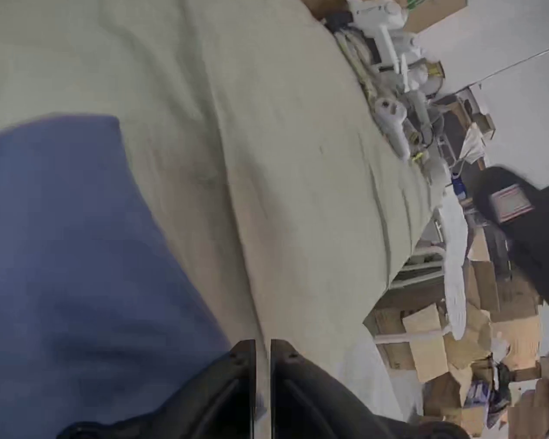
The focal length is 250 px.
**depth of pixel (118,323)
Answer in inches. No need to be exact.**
roughly 4 inches

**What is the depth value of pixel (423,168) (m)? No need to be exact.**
roughly 0.55 metres

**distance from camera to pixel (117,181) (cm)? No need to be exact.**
roughly 12 centimetres

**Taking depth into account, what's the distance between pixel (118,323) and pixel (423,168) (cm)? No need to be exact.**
roughly 66 centimetres

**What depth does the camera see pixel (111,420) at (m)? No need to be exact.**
roughly 0.08 metres

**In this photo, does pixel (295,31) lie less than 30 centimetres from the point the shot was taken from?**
no

